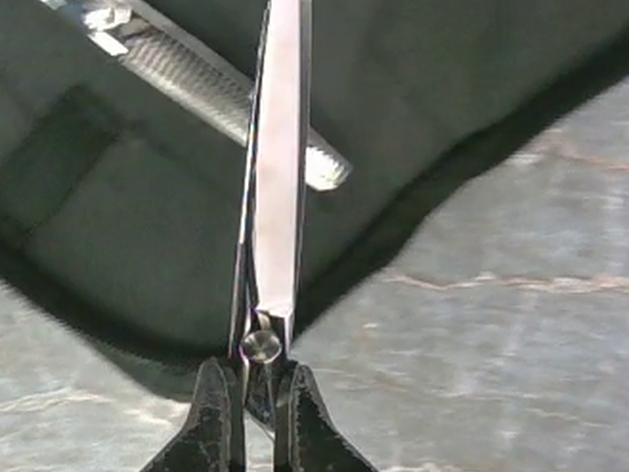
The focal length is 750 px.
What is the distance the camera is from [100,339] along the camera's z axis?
20.8 cm

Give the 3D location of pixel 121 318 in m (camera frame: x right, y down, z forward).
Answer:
(-0.055, 0.023, 0.208)

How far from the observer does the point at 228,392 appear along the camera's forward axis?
0.12 meters

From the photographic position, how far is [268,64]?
11.5cm

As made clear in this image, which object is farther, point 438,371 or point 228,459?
point 438,371

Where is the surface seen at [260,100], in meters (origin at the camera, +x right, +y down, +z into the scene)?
(-0.008, -0.021, 0.117)

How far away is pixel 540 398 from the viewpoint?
24.0 cm

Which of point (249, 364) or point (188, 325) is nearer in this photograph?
point (249, 364)

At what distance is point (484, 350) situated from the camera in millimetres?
231

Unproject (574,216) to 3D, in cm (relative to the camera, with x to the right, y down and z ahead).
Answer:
(7.5, -0.5, 22.1)

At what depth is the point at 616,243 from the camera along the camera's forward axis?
0.23 m

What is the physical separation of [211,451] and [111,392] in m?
0.13

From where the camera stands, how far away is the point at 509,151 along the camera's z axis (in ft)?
0.69

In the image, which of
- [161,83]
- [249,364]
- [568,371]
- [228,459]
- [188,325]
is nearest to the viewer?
[228,459]

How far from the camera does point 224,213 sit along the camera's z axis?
20.3 centimetres

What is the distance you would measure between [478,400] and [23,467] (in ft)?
0.47

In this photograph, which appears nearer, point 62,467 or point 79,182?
point 79,182

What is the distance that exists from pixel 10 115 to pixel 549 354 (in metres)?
0.17

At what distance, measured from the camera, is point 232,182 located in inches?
7.91

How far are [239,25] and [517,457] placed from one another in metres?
0.16

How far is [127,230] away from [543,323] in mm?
128

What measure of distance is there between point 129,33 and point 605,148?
13.3 cm

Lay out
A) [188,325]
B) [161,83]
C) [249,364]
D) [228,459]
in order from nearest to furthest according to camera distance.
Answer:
1. [228,459]
2. [249,364]
3. [161,83]
4. [188,325]
